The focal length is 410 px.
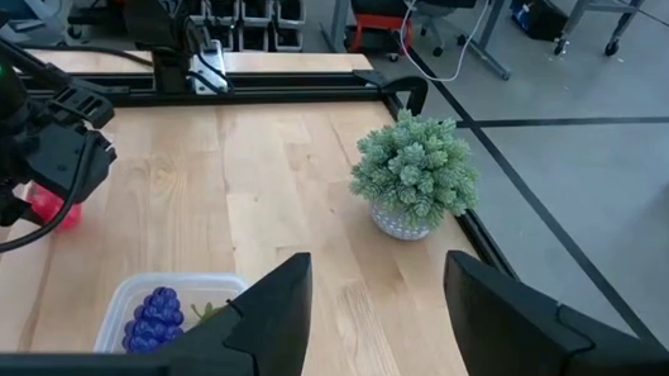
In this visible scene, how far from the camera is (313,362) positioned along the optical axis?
386 mm

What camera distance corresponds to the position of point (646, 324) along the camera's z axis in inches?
58.73

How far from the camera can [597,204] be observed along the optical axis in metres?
1.971

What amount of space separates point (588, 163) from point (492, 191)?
72.1 cm

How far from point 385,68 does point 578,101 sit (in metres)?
1.339

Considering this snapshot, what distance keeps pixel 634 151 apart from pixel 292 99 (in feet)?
8.169

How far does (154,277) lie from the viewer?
0.373m

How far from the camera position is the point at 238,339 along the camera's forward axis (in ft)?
0.200

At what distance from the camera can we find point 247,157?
591 mm

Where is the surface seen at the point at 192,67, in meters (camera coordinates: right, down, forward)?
(-0.227, -0.192, 0.662)

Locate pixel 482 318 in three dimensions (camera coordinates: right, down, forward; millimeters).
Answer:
(30, 26, 81)

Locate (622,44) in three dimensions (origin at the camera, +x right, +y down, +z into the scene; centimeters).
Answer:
(261.6, -129.6, 369.2)

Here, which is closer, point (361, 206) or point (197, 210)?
point (197, 210)

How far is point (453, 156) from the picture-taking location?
0.446 m

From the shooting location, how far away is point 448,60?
2.926 meters

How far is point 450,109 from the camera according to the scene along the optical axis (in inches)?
95.83

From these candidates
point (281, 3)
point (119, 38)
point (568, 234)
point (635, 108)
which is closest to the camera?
point (568, 234)

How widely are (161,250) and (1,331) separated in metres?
0.153

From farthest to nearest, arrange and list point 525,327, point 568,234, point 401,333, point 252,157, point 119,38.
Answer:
point 119,38 → point 568,234 → point 252,157 → point 401,333 → point 525,327

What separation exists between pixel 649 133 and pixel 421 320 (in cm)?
289.2

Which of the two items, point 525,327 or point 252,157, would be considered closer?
point 525,327

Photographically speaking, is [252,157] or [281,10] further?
[281,10]

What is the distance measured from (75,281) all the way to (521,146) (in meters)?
2.274
